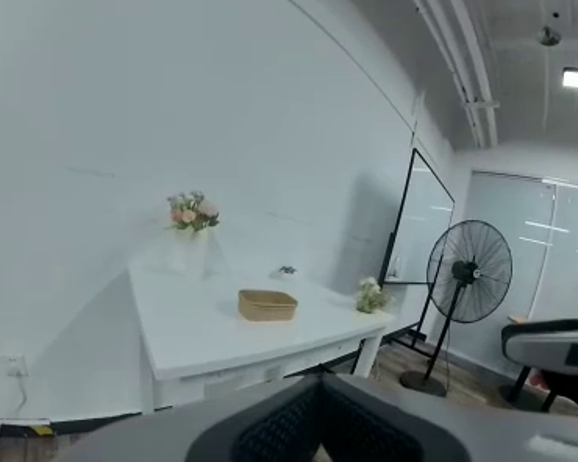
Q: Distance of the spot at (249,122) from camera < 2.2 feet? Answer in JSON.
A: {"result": false}
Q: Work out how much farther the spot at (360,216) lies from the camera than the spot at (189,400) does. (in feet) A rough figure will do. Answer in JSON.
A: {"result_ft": 4}
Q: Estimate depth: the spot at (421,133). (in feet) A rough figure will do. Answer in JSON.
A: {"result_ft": 7}
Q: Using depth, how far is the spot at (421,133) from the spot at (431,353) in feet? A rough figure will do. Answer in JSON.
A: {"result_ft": 8}
